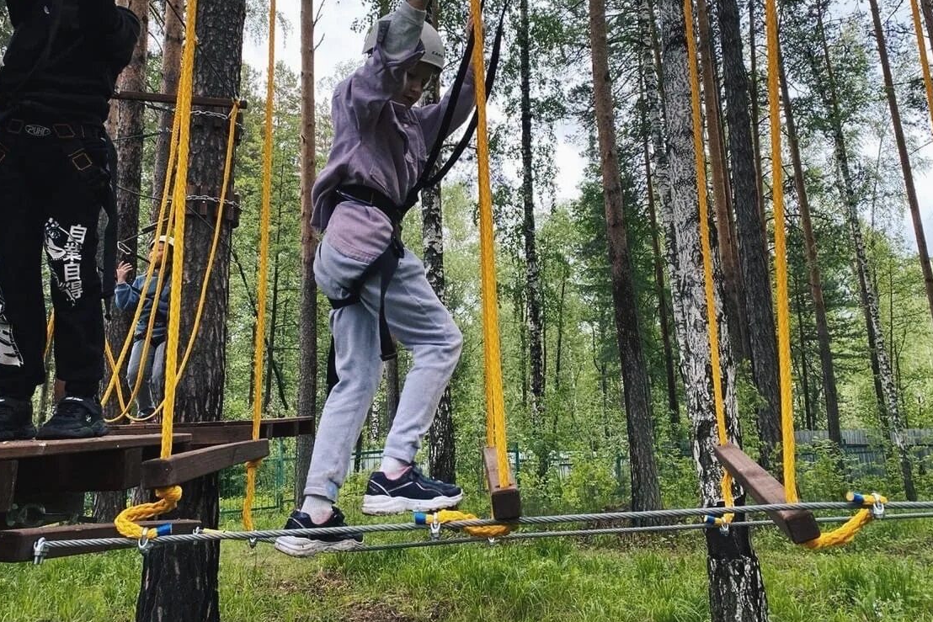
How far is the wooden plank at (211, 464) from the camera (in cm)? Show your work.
Edge pixels: (142, 477), (269, 448)
Real size ≈ 35.3 cm
Size in pixels = √((269 − 142)² + (477 − 448)²) = 130 px
Focal length ≈ 690 px
Depth = focal length × real size / size in pixels = 690 × 35.3 / 130 = 187.4 cm
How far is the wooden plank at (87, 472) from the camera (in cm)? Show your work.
Edge pixels: (16, 482), (141, 466)
Real size ≈ 34.9 cm
Size in pixels = √((141 − 16)² + (482 − 466)²) = 126 px
Depth = focal length × real size / size in pixels = 690 × 34.9 / 126 = 191.1 cm
